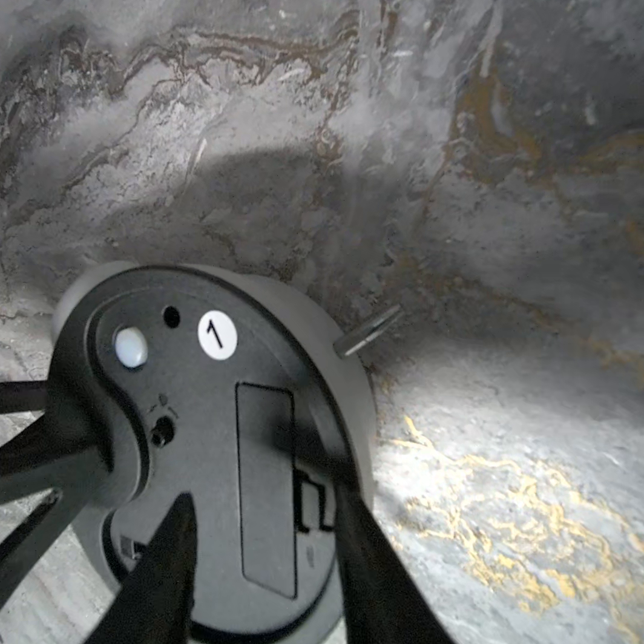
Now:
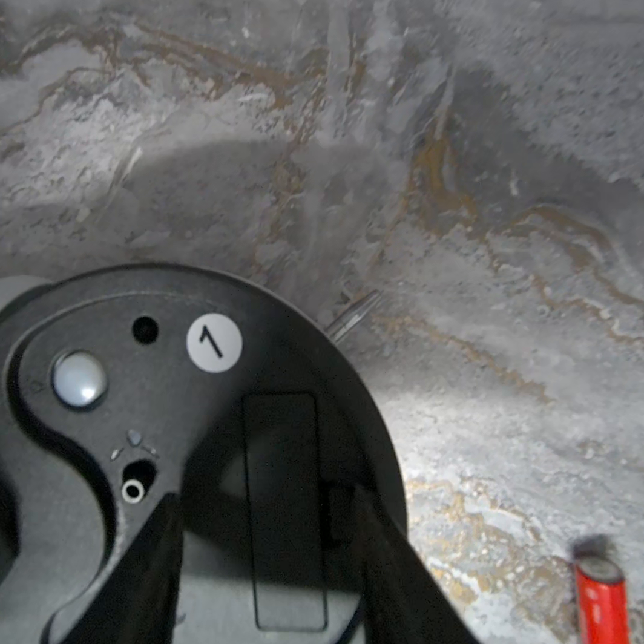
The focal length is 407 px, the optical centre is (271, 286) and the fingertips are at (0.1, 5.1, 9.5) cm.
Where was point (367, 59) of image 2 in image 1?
[400, 7]
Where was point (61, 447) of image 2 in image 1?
[117, 395]
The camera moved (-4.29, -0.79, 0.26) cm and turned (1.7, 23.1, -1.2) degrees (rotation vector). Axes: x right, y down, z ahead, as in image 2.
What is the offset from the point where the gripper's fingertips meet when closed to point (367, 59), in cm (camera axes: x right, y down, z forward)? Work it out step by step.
Same point in image 1: (400, 7)
Lens distortion: small
With the camera's turn undone = (400, 7) rotated by (-1.7, -23.1, 1.2) degrees = (236, 37)
Disparity in x = 236 − 367 = -131 px
Pixels from centre = 236 − 271 = -35 px
Depth = (focal length × move right − pixels from centre × move ahead) / disparity = (407 × (-4.29) − (-35) × 0.26) / (-131) = (-1746.03 − (-9.1)) / (-131) = -1736.93 / (-131) = 13.3 cm
Right of the camera ≈ 3.2 cm
Down from the camera ≈ -6.9 cm
Offset = (right, down, depth) − fingertips = (3.2, -6.9, 13.3) − (0.1, 5.1, 9.5) = (3.1, -12.0, 3.8) cm
Would closing now pinch that exact spot? no
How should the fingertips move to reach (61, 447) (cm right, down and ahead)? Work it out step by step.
Same point in image 1: (117, 395)
Lens distortion: small
With the camera's turn undone = (117, 395) rotated by (-1.7, -23.1, 1.2) degrees = (-126, 437)
Disparity in x = -126 − 61 = -187 px
Pixels from centre = -126 − 271 = -397 px
Depth = (focal length × move right − pixels from centre × move ahead) / disparity = (407 × (-4.29) − (-397) × 0.26) / (-187) = (-1746.03 − (-103.22)) / (-187) = -1642.81 / (-187) = 8.8 cm
Right of the camera ≈ -4.6 cm
Down from the camera ≈ 3.3 cm
Offset = (right, down, depth) − fingertips = (-4.6, 3.3, 8.8) − (0.1, 5.1, 9.5) = (-4.7, -1.8, -0.7) cm
Would closing now pinch that exact spot? no
